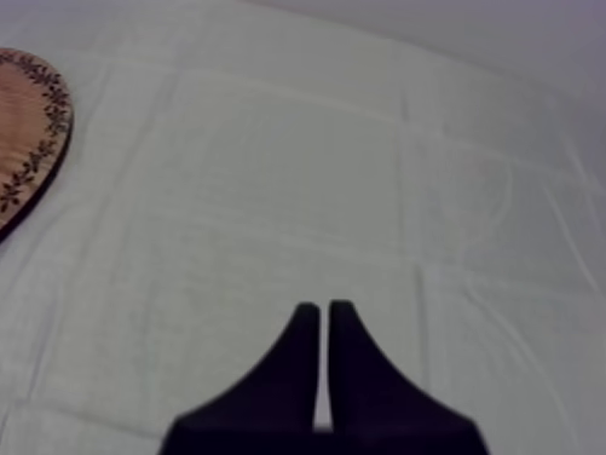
[request] Find the distance between the spot at pixel (525, 217) and the camera. Give it in centimetres. Return JSON.
[reply] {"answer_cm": 41.0}
[request] The spot at pixel (382, 335) or the spot at pixel (134, 61), which one's closer? Return JSON.
[reply] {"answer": "spot at pixel (382, 335)"}
[request] hey which is further back, the spot at pixel (3, 157) or the spot at pixel (19, 386)
Return JSON.
[reply] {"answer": "spot at pixel (3, 157)"}
[request] So how far away from us is the spot at pixel (138, 343) in this picture? Give it in centimetres. Return JSON.
[reply] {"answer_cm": 26.4}
[request] What depth would a depth sensor at the camera report for the spot at pixel (19, 245)? Give it in centimetres. Return JSON.
[reply] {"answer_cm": 29.1}
[request] how far is it the spot at pixel (3, 157) to the spot at pixel (134, 61)
Give it in centimetres. Return JSON.
[reply] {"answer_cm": 18.0}
